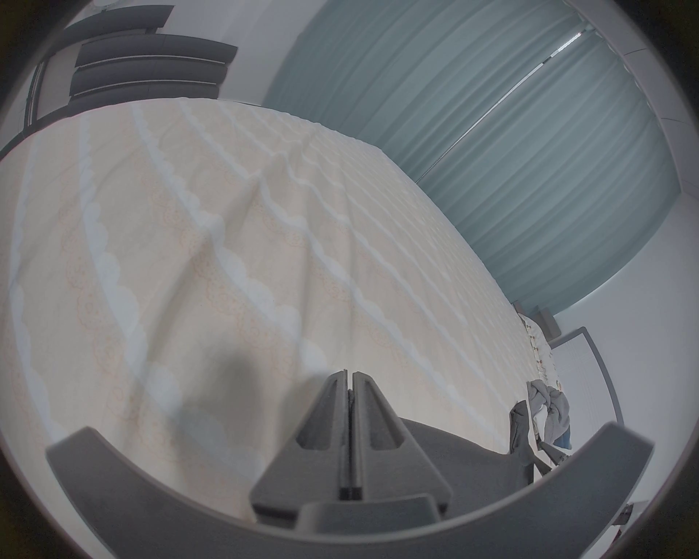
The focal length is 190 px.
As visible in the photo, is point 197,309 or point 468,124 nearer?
point 197,309

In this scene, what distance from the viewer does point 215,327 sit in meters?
0.09

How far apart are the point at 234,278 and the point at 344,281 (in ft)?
0.30

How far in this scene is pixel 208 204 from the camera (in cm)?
12.6

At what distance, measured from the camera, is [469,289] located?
1.419 ft

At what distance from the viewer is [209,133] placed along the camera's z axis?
0.17m

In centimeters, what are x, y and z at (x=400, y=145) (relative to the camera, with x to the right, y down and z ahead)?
(38.0, -96.9, 115.5)

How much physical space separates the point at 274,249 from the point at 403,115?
1.52 metres

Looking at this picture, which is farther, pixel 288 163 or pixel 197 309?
pixel 288 163

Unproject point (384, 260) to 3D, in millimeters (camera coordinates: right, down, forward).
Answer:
(47, -25, 239)

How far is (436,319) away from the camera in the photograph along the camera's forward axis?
0.24 m

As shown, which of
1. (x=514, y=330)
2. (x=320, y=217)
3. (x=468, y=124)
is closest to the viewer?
(x=320, y=217)

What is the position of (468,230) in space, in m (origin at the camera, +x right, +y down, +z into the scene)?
(0.907, -0.370, 1.244)

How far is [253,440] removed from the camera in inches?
2.79

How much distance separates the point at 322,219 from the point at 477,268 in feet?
2.53

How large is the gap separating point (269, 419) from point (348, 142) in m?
0.74

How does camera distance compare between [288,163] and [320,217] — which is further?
[288,163]

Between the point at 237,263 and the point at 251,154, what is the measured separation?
7.04 inches

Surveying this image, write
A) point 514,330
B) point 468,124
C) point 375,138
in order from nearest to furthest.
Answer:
point 514,330 → point 468,124 → point 375,138

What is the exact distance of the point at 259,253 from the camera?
0.13 m

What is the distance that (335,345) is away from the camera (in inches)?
5.18

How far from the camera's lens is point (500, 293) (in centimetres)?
86.1
